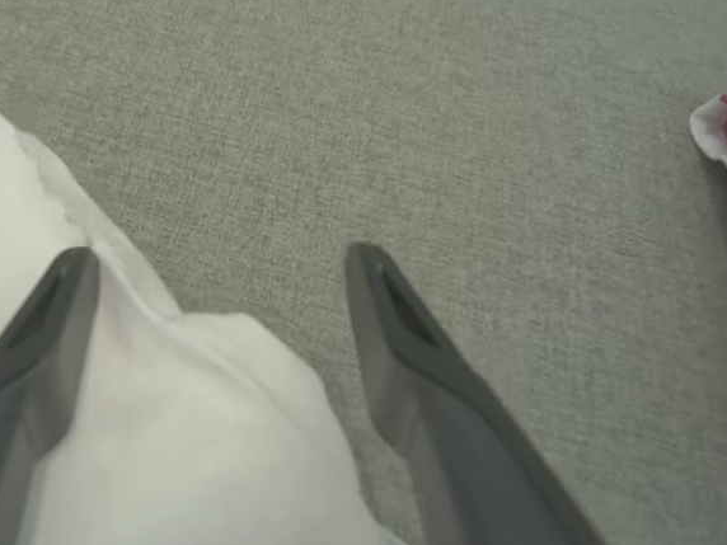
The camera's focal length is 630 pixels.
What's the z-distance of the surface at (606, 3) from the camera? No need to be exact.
230 mm.
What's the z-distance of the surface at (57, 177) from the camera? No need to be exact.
123 mm.
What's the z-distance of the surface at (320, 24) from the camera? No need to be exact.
178 mm.
